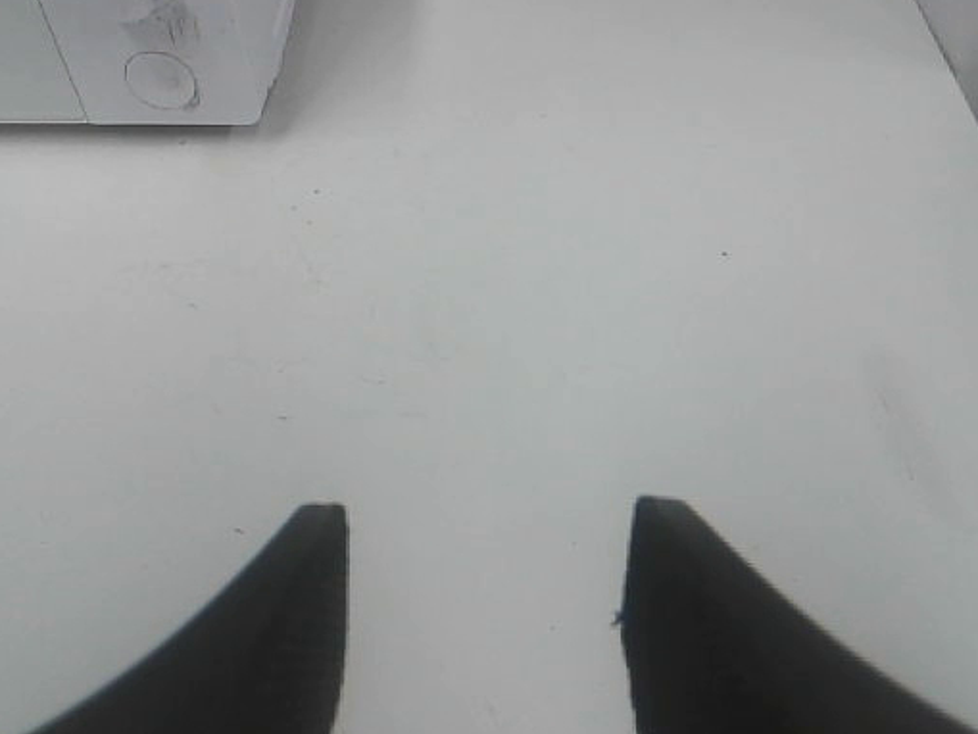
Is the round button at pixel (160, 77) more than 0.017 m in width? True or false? True
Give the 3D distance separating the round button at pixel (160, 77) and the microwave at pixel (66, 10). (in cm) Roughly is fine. My estimate is 5 cm.
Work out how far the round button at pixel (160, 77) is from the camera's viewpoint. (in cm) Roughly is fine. Approximately 50 cm.
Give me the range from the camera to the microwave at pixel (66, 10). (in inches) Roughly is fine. About 18 in.
